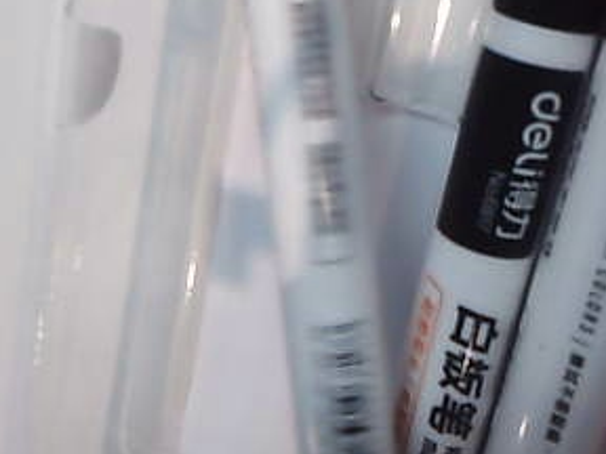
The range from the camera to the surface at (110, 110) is 18 cm.
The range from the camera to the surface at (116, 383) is 20 cm.
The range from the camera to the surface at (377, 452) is 14 cm.
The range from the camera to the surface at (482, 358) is 14 cm.
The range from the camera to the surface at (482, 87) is 12 cm.
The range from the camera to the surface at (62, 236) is 20 cm.
